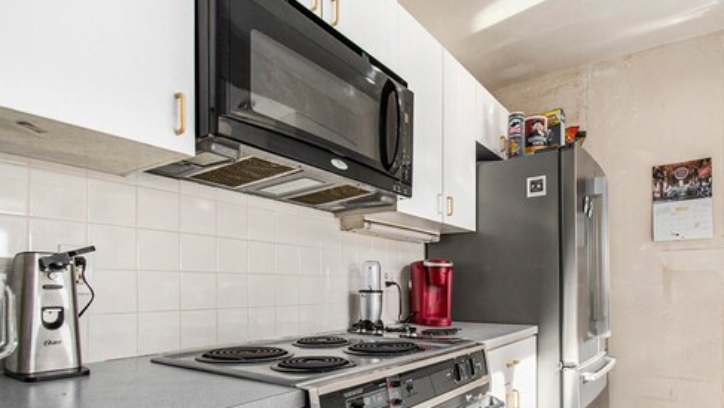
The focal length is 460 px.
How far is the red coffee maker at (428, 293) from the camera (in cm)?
220.5
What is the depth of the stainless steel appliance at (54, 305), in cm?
100.9
